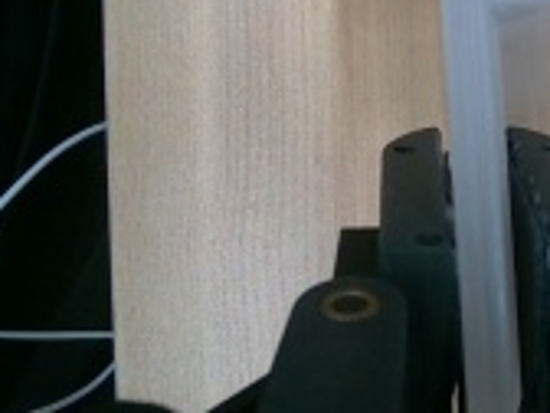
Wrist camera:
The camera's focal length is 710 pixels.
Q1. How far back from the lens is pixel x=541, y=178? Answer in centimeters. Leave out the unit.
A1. 7.3

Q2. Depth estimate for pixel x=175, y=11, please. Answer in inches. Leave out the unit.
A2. 7.0

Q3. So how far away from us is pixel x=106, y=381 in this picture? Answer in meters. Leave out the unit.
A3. 0.243

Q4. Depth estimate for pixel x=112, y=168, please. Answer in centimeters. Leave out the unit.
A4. 18.3

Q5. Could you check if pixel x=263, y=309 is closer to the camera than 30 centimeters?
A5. Yep.

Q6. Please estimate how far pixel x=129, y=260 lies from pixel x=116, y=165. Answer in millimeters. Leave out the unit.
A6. 23

